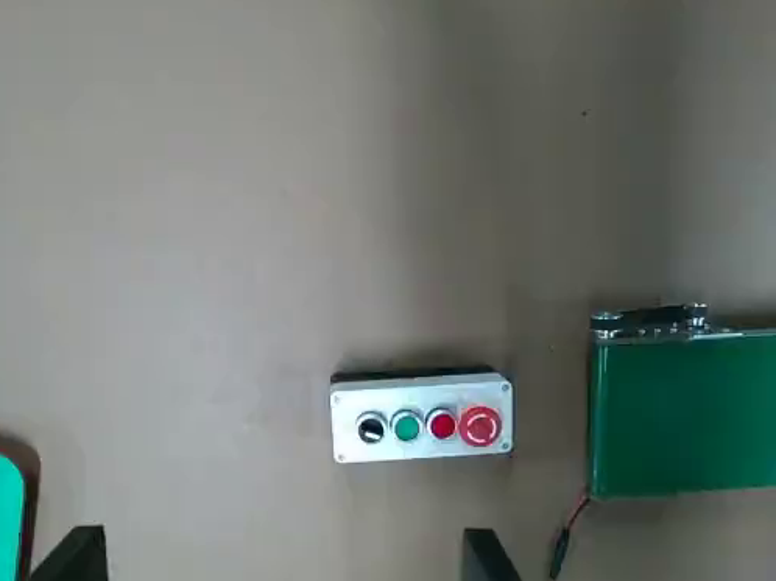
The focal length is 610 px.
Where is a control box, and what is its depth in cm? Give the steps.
Pixel: (440, 415)
Opposite edges: (331, 420), (511, 412)
Size in the image = sqrt((511 - 331)^2 + (420 - 412)^2) = 180 px
Physical size ≈ 16.9 cm
Depth = focal length * physical size / size in the image = 610 * 16.9 / 180 = 57.3 cm
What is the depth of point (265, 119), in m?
0.582
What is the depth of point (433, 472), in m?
0.651
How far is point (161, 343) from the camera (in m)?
0.626
